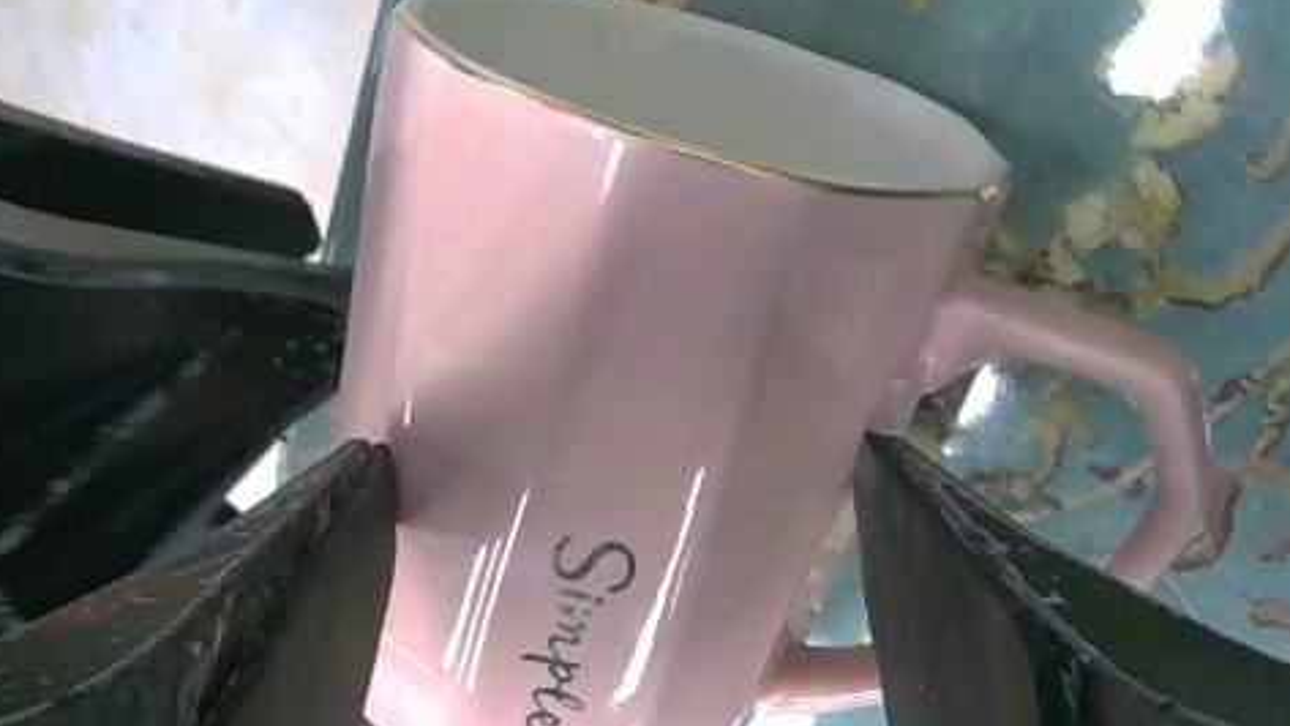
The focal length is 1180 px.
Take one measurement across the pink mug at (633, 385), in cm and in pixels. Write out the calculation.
Real span ≈ 10.8 cm
Opposite edges: (338, 416), (1149, 333)
Span in the image = √((1149 − 338)² + (416 − 333)²) = 815 px
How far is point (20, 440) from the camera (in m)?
0.156
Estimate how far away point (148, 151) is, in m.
0.199
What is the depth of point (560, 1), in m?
0.171
